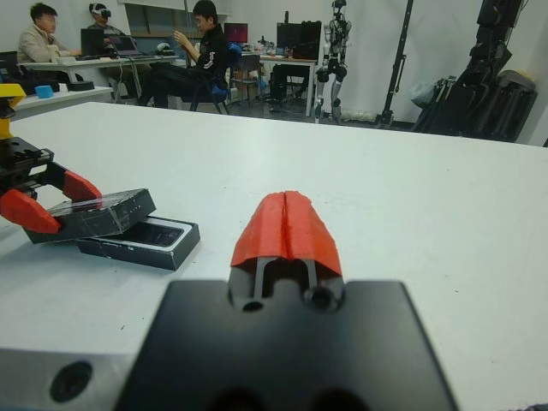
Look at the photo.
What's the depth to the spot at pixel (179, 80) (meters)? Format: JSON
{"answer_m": 2.532}
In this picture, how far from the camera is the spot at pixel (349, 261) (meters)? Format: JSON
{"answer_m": 0.255}
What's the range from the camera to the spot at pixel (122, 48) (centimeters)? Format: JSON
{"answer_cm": 307.4}
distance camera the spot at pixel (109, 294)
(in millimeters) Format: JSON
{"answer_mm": 212}
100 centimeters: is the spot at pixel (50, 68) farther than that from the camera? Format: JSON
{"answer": true}
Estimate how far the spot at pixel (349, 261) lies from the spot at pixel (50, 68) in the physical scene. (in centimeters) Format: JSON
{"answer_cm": 328.2}
